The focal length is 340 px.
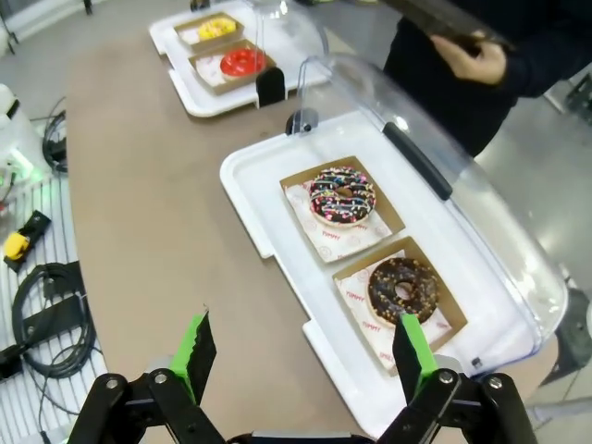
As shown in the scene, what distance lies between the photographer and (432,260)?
45.2cm

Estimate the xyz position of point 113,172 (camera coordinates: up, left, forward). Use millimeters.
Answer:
(98, 315, 511)

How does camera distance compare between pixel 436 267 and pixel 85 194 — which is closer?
pixel 436 267

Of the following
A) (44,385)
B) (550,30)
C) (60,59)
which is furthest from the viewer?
(60,59)

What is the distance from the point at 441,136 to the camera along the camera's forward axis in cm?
32.9

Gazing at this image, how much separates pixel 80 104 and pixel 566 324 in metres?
1.655

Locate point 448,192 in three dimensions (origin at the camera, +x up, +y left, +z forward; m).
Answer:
(0.032, -0.131, 0.269)

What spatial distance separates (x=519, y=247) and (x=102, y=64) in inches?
36.28

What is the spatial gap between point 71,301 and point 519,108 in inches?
115.67

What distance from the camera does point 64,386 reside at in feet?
1.501

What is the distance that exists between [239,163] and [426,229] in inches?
11.81

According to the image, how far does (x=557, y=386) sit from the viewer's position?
1015 millimetres

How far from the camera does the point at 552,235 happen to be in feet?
5.198

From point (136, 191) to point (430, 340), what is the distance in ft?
1.599

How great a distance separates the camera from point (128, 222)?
46.8 centimetres

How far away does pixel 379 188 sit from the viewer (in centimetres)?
46.2

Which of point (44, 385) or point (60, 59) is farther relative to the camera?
point (60, 59)

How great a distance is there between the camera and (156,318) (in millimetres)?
403

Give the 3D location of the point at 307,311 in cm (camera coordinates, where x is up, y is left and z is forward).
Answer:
(-9.8, -1.3, 39.4)

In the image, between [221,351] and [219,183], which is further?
[219,183]

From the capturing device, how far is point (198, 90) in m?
0.599

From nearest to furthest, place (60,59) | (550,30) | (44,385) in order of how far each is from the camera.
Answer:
(550,30), (44,385), (60,59)

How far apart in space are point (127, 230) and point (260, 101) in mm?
325
